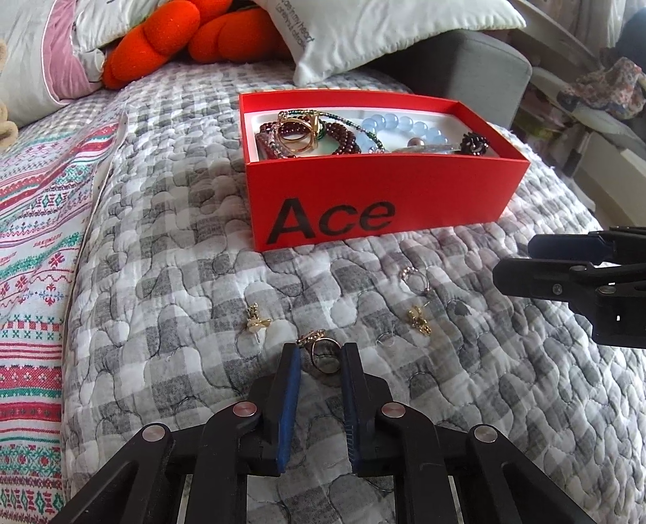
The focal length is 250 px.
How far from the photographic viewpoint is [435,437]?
0.06 m

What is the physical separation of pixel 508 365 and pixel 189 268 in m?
0.18

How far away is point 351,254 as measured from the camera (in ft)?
0.55

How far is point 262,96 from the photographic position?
172 millimetres

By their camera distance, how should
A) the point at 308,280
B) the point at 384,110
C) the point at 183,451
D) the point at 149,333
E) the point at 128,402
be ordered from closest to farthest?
the point at 183,451, the point at 128,402, the point at 149,333, the point at 308,280, the point at 384,110

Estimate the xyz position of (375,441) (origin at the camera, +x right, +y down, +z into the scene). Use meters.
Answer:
(0.014, 0.045, 0.069)

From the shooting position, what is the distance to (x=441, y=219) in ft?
0.60

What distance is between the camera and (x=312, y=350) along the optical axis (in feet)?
0.42

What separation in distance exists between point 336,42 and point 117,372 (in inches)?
17.43

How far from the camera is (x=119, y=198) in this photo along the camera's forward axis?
0.612 ft

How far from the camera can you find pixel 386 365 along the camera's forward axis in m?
0.13

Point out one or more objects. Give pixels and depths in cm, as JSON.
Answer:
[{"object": "grey checked quilted bedspread", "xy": [162, 323], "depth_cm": 12.7}]

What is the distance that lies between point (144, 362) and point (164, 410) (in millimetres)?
26

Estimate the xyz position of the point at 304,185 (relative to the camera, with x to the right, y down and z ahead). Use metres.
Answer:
(-0.009, -0.040, 0.134)

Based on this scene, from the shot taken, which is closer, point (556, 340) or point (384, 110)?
point (556, 340)

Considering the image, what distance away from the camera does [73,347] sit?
12.1 cm

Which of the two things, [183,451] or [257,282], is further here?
[257,282]

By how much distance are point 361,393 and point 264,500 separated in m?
0.06
